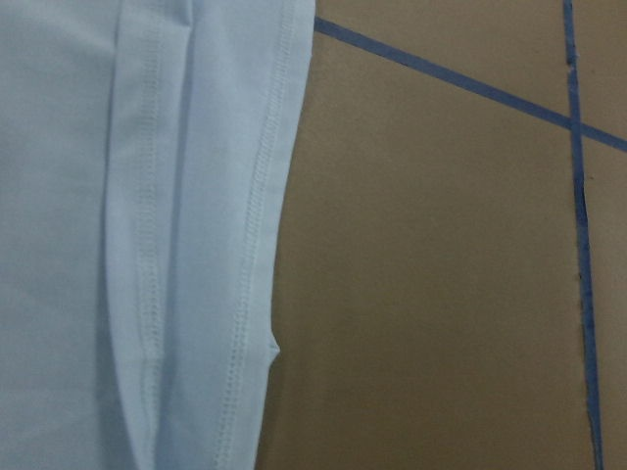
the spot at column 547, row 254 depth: 28.4 centimetres
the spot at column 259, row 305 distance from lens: 20.8 centimetres
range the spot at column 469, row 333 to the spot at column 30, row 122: 23.7 centimetres
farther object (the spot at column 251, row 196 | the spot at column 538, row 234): The spot at column 538, row 234
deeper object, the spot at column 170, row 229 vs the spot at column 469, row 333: The spot at column 469, row 333
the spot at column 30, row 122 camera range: 19.4 centimetres
